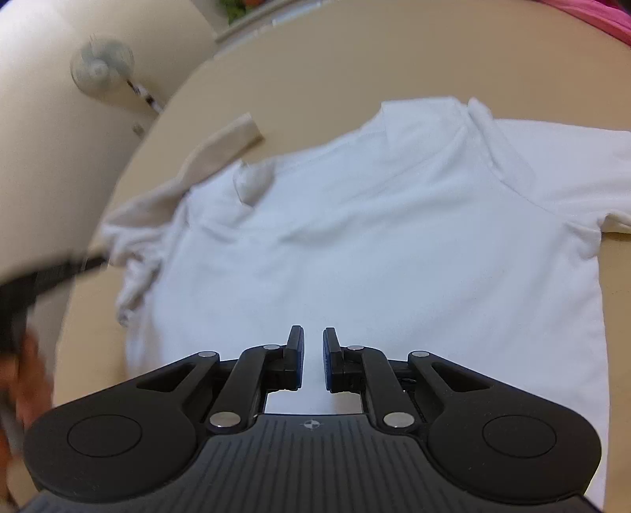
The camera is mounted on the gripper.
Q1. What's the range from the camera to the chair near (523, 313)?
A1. no chair in view

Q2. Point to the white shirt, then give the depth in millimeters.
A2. (375, 236), 251 millimeters

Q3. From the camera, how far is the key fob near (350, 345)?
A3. no key fob in this image

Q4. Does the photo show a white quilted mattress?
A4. nope

